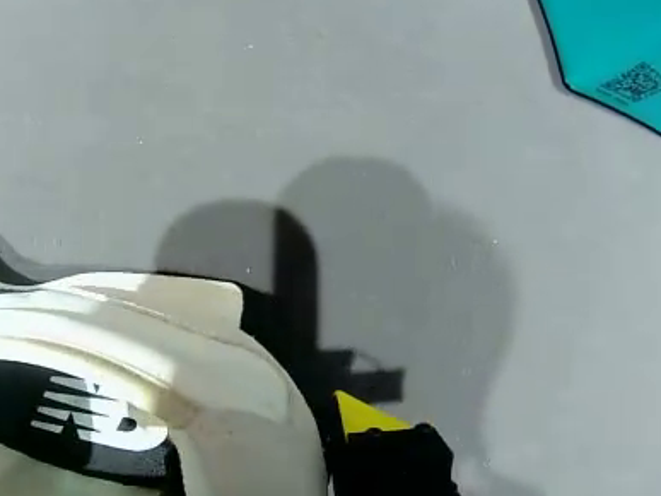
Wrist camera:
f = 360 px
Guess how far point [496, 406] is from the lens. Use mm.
164 millimetres.

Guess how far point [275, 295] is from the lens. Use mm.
153 millimetres.

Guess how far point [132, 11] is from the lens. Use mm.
151 millimetres.

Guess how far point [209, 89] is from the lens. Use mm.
154 millimetres.

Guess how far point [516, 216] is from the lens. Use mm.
171 millimetres.

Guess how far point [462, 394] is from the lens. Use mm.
162 millimetres.

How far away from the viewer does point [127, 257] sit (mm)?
145 millimetres.

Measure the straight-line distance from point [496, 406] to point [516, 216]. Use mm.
99 millimetres.

